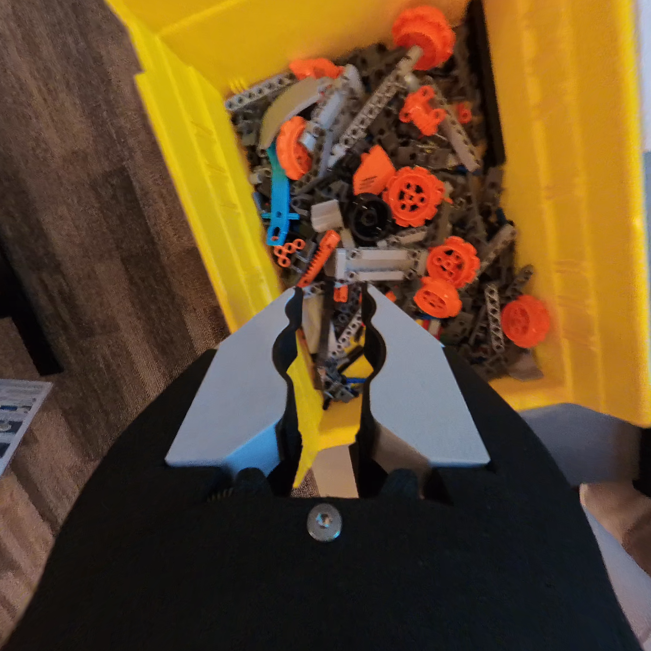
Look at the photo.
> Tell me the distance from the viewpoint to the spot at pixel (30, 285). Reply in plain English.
The spot at pixel (30, 285) is at a depth of 108.9 centimetres.
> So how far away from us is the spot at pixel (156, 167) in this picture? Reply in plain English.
Looking through the camera, the spot at pixel (156, 167) is about 92.7 centimetres away.
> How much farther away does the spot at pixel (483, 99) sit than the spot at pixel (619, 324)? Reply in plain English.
Taking the spot at pixel (619, 324) as the reference, the spot at pixel (483, 99) is farther away by 3.9 centimetres.
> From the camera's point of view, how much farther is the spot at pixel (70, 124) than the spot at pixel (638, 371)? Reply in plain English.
From the camera, the spot at pixel (70, 124) is more distant than the spot at pixel (638, 371) by 76.1 centimetres.
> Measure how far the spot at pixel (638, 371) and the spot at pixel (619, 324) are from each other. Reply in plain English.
The estimated distance from the spot at pixel (619, 324) to the spot at pixel (638, 371) is 2.6 centimetres.
